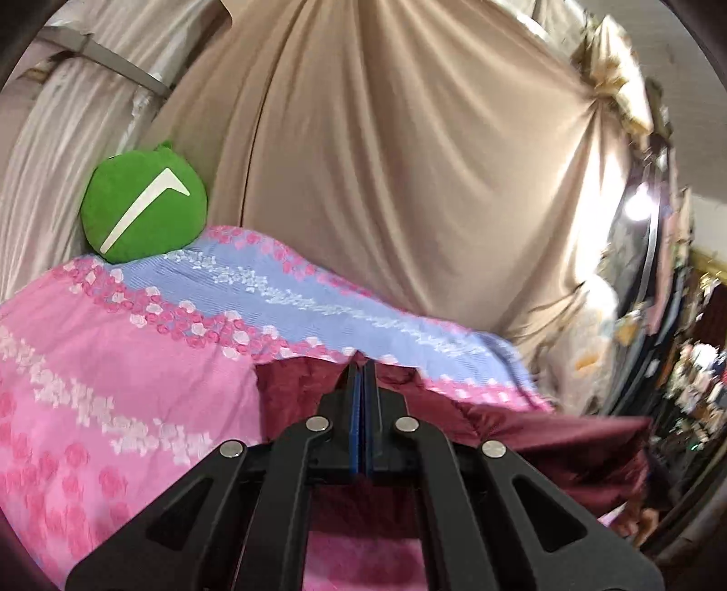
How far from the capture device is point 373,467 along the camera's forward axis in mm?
66

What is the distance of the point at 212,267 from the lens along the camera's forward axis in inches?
23.96

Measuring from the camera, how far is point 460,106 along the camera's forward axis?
21.81 inches

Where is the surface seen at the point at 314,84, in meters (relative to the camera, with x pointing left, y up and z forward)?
(0.114, 0.496, 0.501)

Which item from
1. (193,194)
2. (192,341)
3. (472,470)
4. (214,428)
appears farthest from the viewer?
(193,194)

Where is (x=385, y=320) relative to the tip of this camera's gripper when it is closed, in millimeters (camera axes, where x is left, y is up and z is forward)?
(-66, -32, 695)

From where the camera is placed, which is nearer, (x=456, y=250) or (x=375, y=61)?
(x=375, y=61)

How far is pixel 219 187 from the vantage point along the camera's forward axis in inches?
24.02

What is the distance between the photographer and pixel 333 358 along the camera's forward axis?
2.036 feet

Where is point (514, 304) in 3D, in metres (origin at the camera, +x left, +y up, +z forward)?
(-0.577, -0.027, 0.952)

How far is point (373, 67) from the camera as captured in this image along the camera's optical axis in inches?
19.21

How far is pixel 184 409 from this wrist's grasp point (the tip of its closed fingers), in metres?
0.36

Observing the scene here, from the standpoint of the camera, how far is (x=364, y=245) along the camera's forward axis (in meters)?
0.73

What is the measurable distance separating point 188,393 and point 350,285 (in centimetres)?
55.8

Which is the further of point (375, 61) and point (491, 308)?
point (491, 308)

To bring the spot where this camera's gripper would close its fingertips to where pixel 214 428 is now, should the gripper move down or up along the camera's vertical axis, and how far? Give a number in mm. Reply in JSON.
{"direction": "down", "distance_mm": 157}

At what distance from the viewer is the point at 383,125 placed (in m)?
0.57

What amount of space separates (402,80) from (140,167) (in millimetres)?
653

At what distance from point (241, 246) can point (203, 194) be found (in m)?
0.19

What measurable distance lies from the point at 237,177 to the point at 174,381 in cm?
50.0

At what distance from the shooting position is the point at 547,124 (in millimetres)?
594

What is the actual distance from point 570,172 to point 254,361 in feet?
3.84

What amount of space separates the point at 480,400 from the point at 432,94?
0.85 m

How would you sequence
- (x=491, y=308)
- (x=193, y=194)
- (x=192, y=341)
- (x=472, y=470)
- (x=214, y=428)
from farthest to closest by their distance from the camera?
(x=491, y=308), (x=193, y=194), (x=192, y=341), (x=214, y=428), (x=472, y=470)

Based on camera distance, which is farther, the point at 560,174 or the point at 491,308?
the point at 491,308

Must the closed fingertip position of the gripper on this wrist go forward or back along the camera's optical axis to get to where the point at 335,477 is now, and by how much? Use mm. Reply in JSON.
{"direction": "back", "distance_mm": 65}

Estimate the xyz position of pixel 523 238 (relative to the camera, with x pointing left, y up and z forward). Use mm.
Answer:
(-536, 197, 806)
